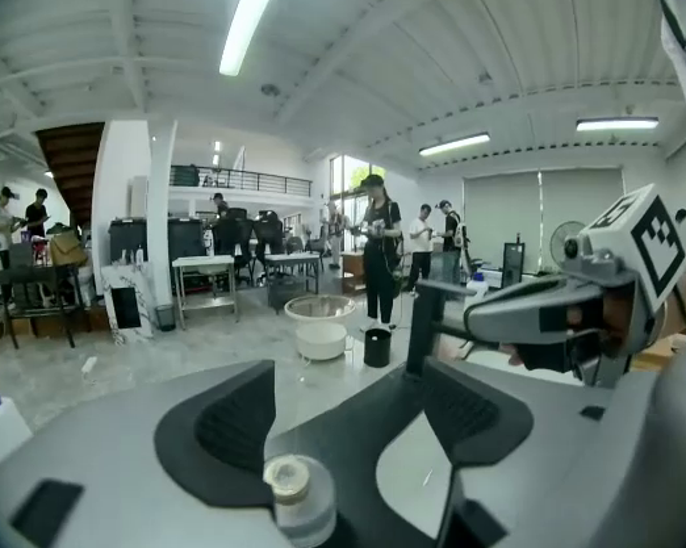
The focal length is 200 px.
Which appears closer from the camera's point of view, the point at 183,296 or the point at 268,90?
the point at 268,90

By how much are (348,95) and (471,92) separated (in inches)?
67.38

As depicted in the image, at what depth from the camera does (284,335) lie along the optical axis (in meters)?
2.266

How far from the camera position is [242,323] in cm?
248.8

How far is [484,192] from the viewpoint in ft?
13.185

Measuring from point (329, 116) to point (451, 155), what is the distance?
307.9cm

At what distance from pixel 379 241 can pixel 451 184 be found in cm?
399.1

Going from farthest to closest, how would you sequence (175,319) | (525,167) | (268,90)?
1. (525,167)
2. (175,319)
3. (268,90)

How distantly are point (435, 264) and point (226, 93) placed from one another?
15.198 ft

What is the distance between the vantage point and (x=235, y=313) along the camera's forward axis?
251.0 cm

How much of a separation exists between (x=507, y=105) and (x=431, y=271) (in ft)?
10.719

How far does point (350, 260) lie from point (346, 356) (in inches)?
90.75

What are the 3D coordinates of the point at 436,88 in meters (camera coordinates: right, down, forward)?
(1.232, -2.457, 1.866)

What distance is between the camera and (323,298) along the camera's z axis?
87.80 inches

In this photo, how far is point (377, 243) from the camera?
2.131m

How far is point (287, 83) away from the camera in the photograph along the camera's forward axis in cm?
190.7

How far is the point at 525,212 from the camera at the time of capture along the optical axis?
133.95 inches

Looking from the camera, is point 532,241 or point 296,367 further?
point 532,241

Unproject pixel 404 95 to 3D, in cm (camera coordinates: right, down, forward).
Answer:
(83.6, -249.1, 210.7)

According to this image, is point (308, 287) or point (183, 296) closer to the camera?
point (183, 296)

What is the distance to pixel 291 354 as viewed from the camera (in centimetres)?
190.9

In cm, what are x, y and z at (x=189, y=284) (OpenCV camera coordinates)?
(-230.9, 18.1, 261.2)

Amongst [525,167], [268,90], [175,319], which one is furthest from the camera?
[525,167]
